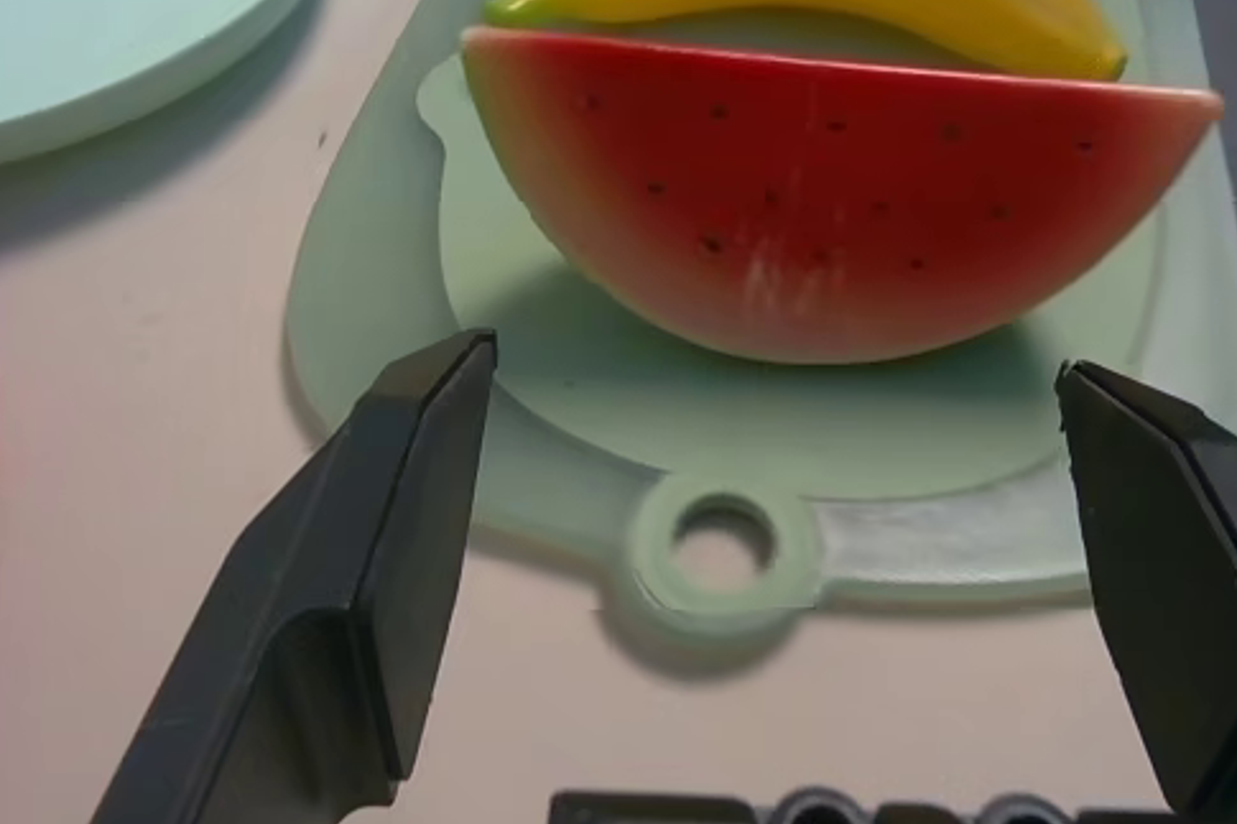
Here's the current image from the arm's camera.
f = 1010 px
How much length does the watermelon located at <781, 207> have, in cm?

Roughly 10.8 cm.

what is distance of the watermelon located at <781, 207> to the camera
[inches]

6.9 in from the camera.

